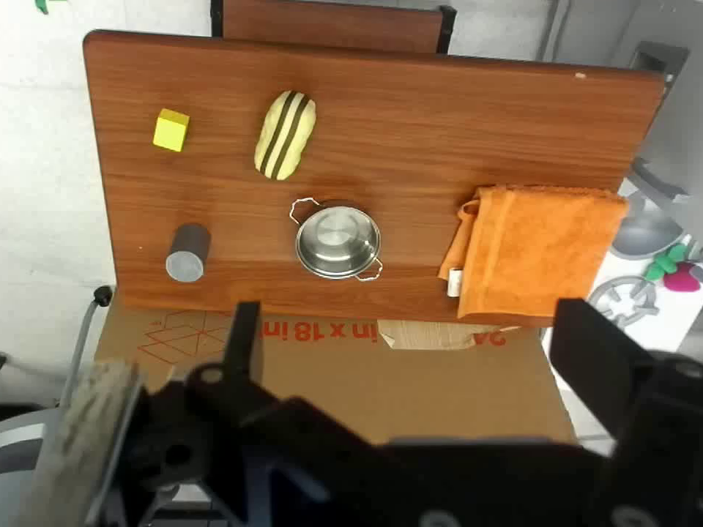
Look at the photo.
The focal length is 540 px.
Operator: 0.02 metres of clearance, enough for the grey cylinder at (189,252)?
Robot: no
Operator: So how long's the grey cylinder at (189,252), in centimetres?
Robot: 7.0 centimetres
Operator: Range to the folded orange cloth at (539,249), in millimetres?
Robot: 615 millimetres
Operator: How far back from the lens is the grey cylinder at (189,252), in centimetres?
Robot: 61.8 centimetres
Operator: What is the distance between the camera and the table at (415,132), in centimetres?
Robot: 58.3 centimetres
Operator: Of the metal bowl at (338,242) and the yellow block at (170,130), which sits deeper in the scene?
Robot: the metal bowl
